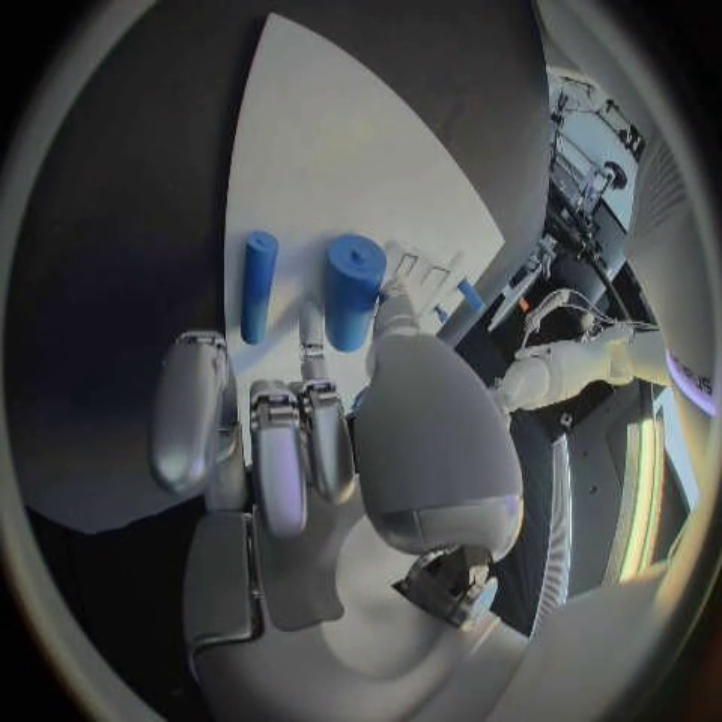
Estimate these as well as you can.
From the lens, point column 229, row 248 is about 8 cm away.
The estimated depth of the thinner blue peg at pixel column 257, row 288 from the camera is 8 cm.
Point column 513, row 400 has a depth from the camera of 33 cm.
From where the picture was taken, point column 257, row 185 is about 7 cm away.
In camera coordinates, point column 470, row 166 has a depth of 12 cm.
